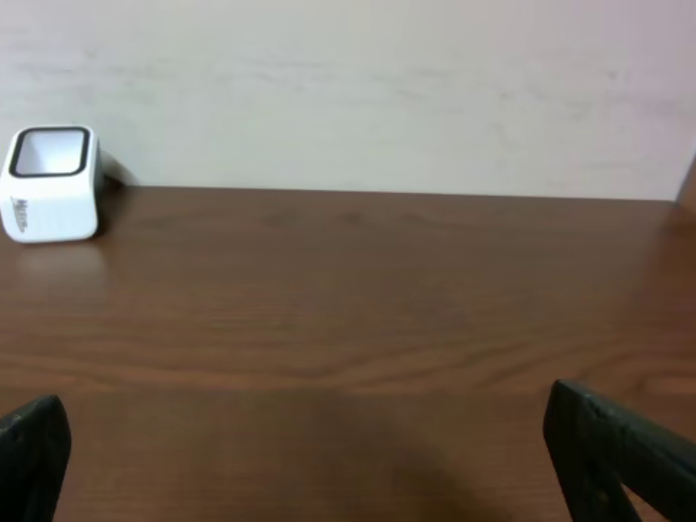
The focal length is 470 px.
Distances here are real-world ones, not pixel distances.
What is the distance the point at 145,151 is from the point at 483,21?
1.388 ft

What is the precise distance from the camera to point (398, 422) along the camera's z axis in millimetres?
303

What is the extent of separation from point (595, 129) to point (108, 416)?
2.035ft

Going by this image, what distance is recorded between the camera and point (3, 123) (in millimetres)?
528

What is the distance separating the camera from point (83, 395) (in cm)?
29.1

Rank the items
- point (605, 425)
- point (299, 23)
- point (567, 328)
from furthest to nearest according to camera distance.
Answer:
1. point (299, 23)
2. point (567, 328)
3. point (605, 425)

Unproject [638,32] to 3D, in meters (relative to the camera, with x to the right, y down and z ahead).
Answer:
(0.325, -0.258, 0.562)

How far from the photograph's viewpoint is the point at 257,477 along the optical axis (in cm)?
25.8

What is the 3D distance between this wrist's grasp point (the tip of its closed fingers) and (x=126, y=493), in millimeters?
203

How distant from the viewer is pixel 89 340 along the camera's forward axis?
0.34 meters

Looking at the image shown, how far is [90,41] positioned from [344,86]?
0.956 feet

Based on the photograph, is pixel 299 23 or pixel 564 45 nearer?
pixel 299 23

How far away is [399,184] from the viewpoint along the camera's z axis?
62.3 centimetres

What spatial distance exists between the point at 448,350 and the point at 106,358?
0.831 feet

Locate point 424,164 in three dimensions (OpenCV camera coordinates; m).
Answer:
(0.095, -0.123, 0.612)

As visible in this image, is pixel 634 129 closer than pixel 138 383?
No

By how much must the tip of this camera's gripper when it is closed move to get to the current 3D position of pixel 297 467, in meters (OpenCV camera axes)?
(-0.019, 0.083, 0.172)

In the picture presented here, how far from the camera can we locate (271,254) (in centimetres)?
46.5

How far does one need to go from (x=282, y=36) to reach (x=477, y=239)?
0.31 metres

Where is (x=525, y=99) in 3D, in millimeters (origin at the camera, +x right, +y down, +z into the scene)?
(210, -194, 584)

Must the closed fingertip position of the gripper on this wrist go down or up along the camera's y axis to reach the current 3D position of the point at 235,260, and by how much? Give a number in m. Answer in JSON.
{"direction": "up", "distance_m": 0.035}

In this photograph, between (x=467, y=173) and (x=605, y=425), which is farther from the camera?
(x=467, y=173)

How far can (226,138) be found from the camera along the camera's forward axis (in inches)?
22.39

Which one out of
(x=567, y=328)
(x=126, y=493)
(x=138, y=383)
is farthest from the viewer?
(x=567, y=328)

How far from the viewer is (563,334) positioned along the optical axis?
1.317ft

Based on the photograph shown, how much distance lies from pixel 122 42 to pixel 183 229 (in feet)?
0.74

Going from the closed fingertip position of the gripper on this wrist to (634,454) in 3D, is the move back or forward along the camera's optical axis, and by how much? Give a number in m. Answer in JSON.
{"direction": "back", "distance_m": 0.017}
